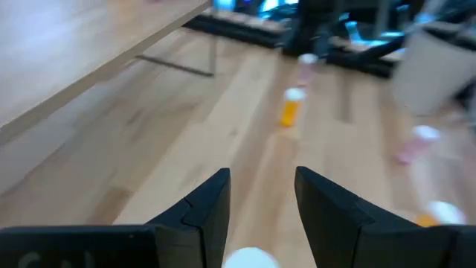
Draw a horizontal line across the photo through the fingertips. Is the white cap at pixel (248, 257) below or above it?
below
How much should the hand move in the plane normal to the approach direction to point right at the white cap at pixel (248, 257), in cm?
left: 0.4 centimetres, then down: 10.0 centimetres
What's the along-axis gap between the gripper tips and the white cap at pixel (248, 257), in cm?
4.9 centimetres
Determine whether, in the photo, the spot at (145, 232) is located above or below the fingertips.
below
